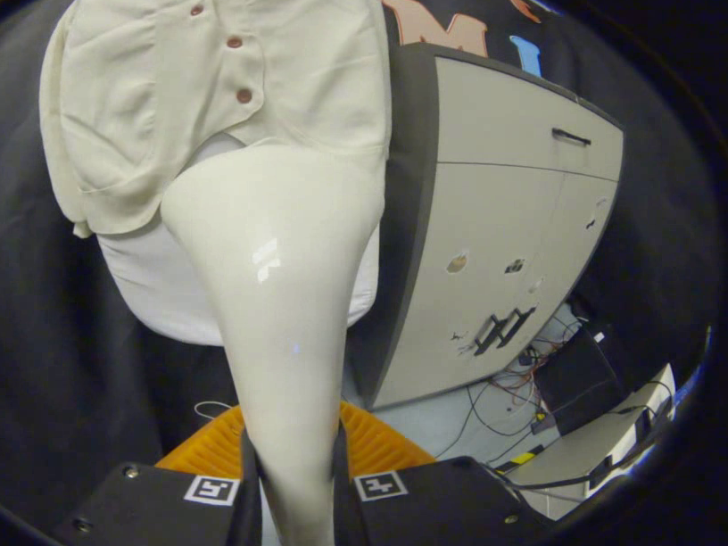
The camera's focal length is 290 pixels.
Along the camera's viewing axis, the spot at pixel x=294, y=390 is 0.09 meters out.
The estimated depth of the spot at pixel x=443, y=218 from the camera is 0.34 meters.
Between the spot at pixel x=472, y=109 and the spot at pixel x=194, y=448, the one closer to the camera is the spot at pixel x=194, y=448.
Of the spot at pixel x=289, y=100 and the spot at pixel x=69, y=233, the one farther from the camera is the spot at pixel x=69, y=233.
